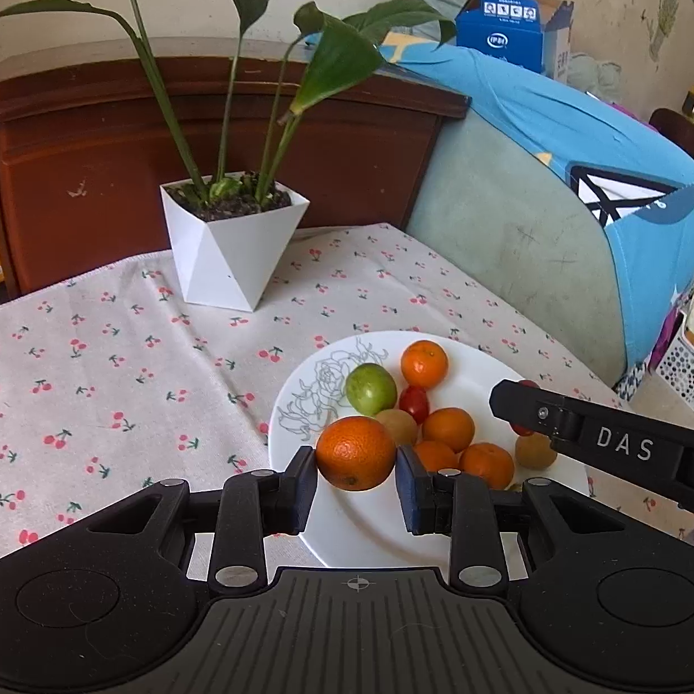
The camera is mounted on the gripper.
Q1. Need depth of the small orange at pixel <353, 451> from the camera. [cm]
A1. 14.0

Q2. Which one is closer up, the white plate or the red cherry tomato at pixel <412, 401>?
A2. white plate

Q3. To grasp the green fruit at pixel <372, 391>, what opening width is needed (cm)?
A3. 2.9

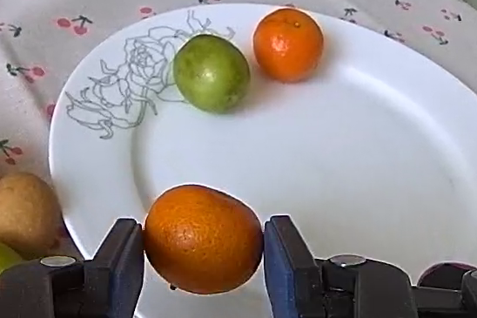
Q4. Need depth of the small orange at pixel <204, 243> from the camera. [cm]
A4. 13.3

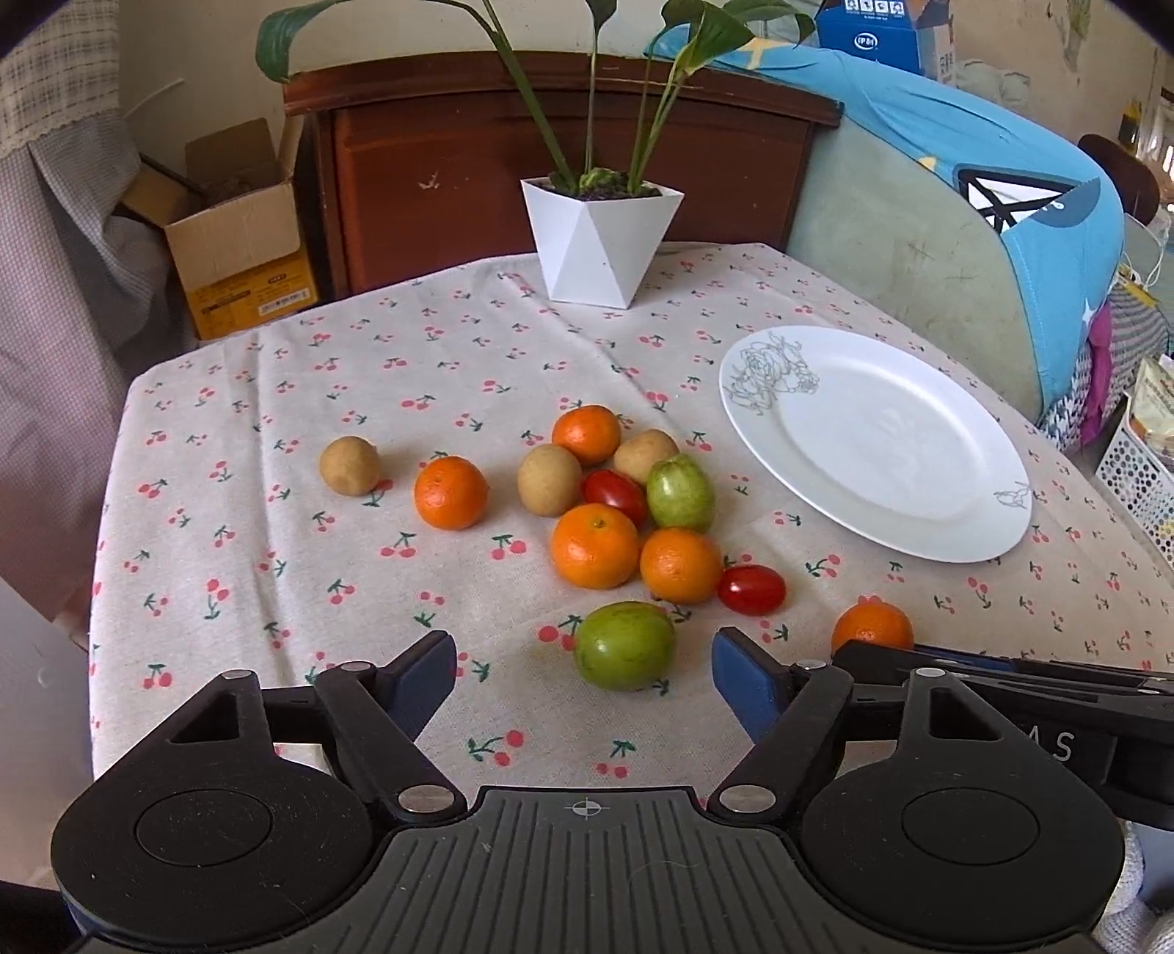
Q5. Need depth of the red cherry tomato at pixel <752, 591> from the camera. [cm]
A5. 19.7

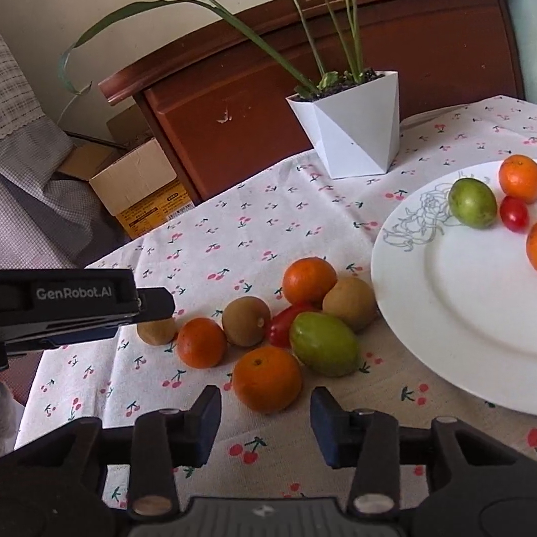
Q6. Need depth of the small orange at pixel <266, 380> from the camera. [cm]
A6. 16.6

